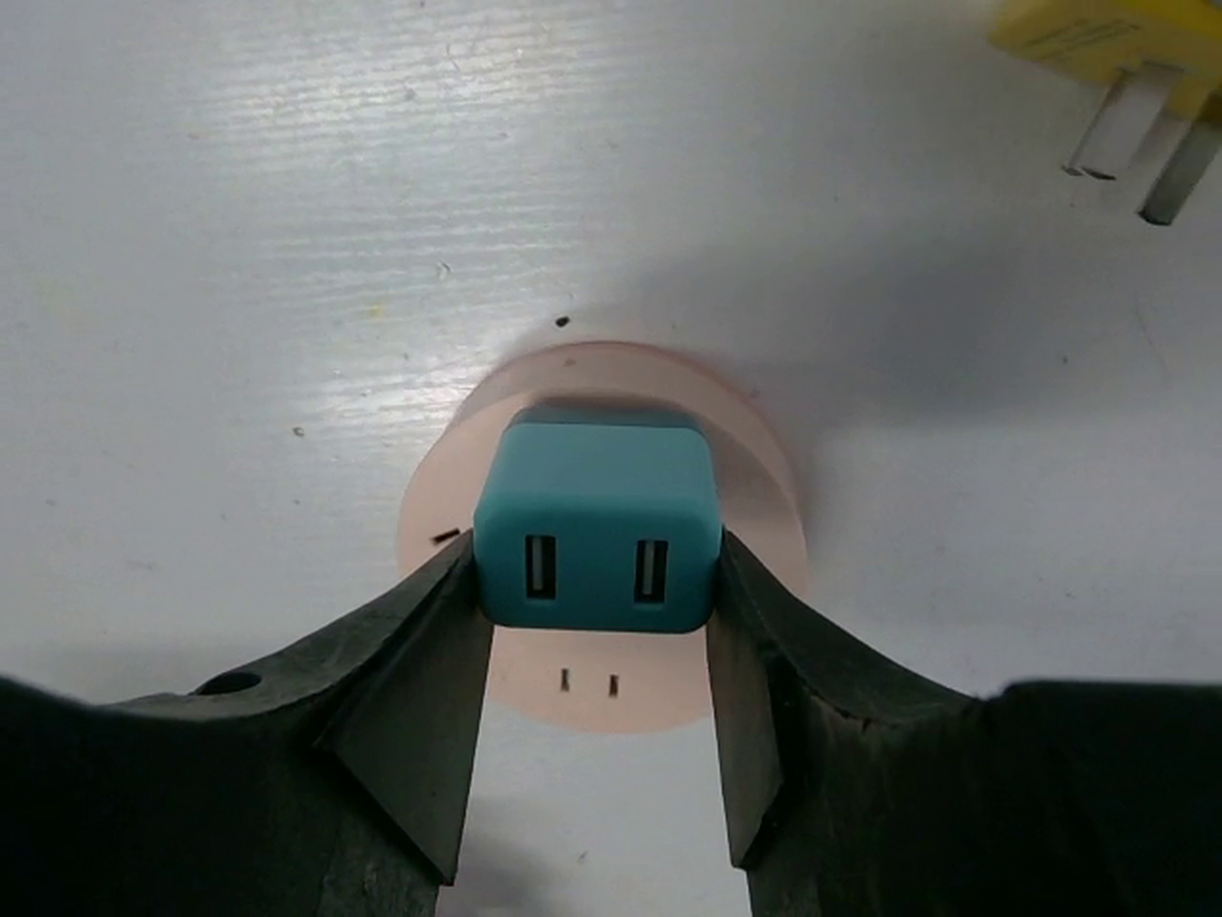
If the round pink socket were picked up and set down right beside the teal USB charger plug, would it have moved mostly away from the camera or toward the camera?
Answer: Toward the camera.
A robot ignoring depth compares the image sizes of the round pink socket and the teal USB charger plug. Would it underestimate or overestimate the true size of the round pink socket relative to the teal USB charger plug?
Answer: Underestimate.
